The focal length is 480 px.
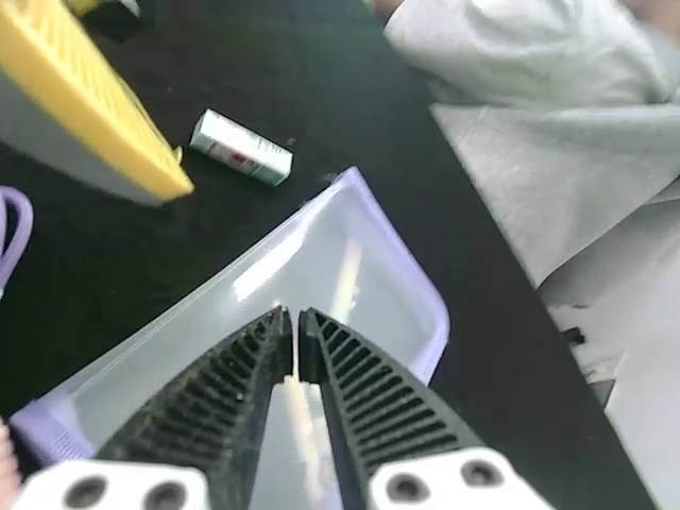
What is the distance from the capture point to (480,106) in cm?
56.8

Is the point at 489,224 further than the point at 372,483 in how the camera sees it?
Yes

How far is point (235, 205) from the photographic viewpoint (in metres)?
0.283

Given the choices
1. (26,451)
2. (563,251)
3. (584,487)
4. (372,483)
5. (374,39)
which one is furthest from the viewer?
(563,251)

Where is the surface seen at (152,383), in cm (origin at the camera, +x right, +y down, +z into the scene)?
(-8.0, 5.9, 21.4)

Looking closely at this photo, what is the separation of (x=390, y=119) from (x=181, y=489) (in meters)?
0.393

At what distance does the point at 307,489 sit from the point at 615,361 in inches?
45.32

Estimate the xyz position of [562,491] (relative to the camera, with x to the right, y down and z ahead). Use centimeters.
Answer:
(17.1, 18.1, 36.1)

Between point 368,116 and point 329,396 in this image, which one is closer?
point 329,396

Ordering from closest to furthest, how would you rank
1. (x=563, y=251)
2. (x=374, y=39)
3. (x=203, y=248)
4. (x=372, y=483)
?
(x=372, y=483), (x=203, y=248), (x=374, y=39), (x=563, y=251)

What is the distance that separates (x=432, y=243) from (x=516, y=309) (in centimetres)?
10.7

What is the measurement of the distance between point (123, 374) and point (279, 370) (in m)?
0.117

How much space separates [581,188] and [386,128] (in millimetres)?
264

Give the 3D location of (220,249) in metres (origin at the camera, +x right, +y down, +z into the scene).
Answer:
(-0.062, 0.000, 0.265)

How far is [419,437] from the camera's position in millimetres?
85

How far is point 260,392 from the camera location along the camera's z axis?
0.106 metres

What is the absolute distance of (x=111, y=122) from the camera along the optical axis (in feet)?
0.320

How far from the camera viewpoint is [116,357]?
8.24 inches

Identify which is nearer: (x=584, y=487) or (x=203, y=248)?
(x=203, y=248)

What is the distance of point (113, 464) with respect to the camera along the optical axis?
0.077 m

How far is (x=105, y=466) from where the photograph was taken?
0.246ft

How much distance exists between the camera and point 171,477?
73 millimetres

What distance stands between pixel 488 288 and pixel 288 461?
246 mm
